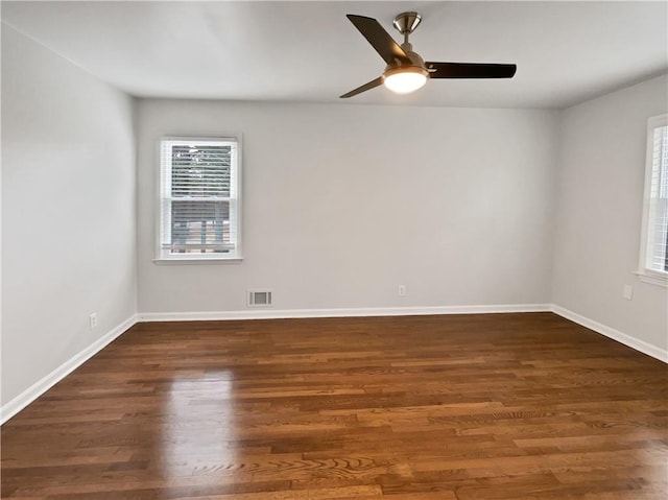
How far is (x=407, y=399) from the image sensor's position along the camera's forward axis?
2.72 m

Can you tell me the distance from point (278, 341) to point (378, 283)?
1454 mm

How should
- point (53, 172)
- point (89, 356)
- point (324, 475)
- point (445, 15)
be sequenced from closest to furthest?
point (324, 475)
point (445, 15)
point (53, 172)
point (89, 356)

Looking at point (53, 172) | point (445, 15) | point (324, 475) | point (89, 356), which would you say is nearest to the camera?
point (324, 475)

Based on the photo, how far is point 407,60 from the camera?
2.12 meters

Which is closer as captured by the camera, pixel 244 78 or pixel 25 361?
pixel 25 361

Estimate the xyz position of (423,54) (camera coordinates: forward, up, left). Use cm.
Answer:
(298, 145, -66)

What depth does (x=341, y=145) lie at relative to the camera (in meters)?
4.54

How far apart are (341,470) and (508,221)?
378 centimetres

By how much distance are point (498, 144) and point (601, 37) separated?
83.5 inches

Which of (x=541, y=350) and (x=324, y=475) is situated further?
(x=541, y=350)

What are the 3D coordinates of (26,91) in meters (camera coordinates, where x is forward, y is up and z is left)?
(2.59, 1.02, 1.98)

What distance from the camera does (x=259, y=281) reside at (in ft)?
15.0

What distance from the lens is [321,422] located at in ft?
7.97

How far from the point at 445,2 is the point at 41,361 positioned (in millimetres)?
3446

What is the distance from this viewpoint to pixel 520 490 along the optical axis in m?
1.87

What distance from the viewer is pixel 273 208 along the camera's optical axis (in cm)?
452

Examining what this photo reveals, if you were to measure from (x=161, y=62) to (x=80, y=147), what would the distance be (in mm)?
957

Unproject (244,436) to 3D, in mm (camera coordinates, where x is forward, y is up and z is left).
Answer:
(2273, -1061, 507)

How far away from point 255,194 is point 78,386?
2.45 m

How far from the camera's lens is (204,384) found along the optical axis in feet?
9.59

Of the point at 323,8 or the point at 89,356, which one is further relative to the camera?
the point at 89,356

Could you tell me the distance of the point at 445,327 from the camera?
4324mm
